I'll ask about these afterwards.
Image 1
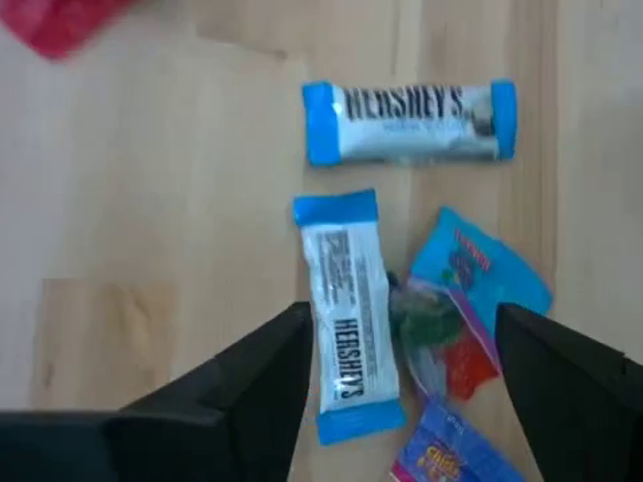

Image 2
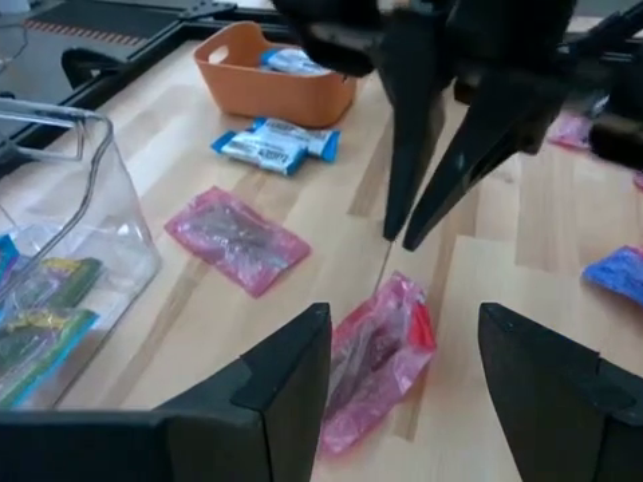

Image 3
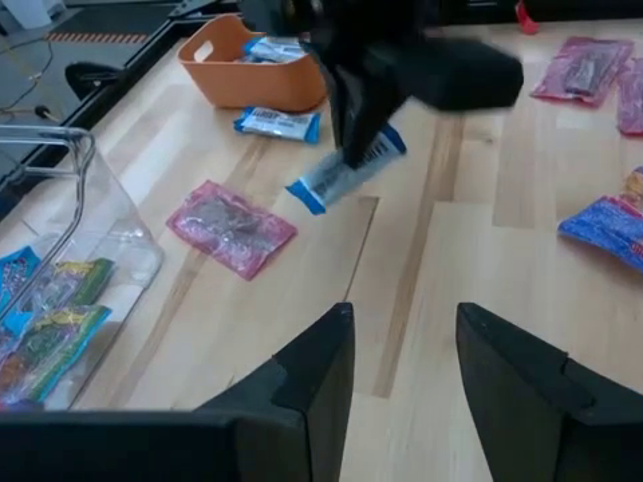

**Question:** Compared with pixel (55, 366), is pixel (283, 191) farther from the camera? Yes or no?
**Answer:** yes

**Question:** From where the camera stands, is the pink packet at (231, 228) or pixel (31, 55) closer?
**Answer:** The pink packet at (231, 228) is nearer the lens.

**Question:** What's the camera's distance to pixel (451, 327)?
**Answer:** About 0.260 metres from the camera.

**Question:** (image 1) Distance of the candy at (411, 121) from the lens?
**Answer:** I'd say 0.171 metres.

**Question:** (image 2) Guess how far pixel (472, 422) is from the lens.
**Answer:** Somewhere near 0.223 metres.

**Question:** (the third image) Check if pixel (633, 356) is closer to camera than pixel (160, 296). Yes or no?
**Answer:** yes

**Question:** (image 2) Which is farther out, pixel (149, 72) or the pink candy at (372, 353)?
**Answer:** I think pixel (149, 72).

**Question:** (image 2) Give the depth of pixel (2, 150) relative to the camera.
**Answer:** The camera is 0.428 metres from pixel (2, 150).

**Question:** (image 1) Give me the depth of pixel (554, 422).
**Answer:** It's roughly 0.075 metres from the lens.

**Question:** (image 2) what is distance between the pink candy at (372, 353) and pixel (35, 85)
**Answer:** Close to 2.948 metres.

